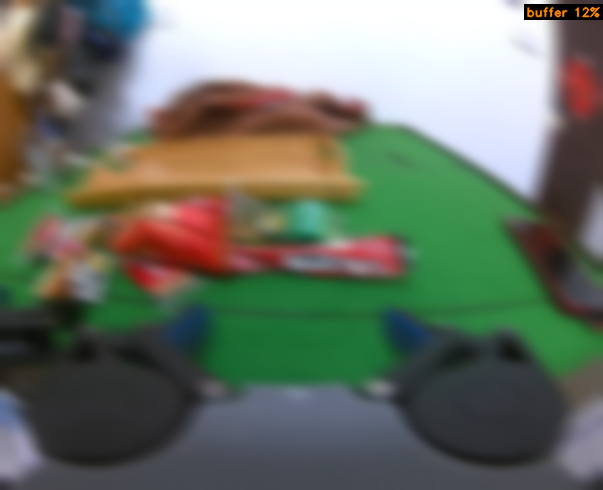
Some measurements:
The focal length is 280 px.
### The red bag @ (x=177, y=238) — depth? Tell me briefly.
17.8 cm, roughly.

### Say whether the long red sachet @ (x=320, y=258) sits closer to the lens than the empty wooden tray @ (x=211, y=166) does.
Yep.

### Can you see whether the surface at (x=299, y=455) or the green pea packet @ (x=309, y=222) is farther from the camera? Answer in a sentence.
The green pea packet @ (x=309, y=222) is further away.

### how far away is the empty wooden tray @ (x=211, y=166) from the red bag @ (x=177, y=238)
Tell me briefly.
Roughly 24.4 cm in a straight line.

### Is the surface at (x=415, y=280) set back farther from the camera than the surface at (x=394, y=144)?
Nope.

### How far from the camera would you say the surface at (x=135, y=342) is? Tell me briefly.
Approximately 7.6 cm.

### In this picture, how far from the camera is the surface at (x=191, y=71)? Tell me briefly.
Somewhere near 84.1 cm.

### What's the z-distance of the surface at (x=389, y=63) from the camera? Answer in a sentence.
Its depth is about 81.8 cm.

